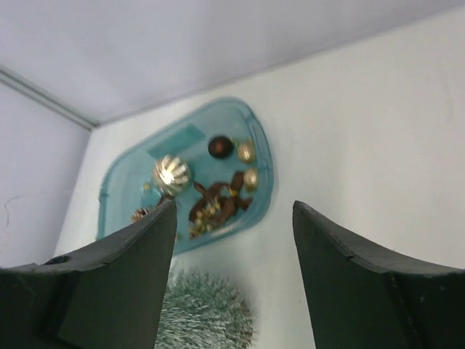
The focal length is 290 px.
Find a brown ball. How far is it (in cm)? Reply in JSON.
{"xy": [220, 145], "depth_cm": 53.2}
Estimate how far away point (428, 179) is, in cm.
37.3
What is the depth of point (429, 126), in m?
0.398
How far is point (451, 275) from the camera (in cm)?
4.1
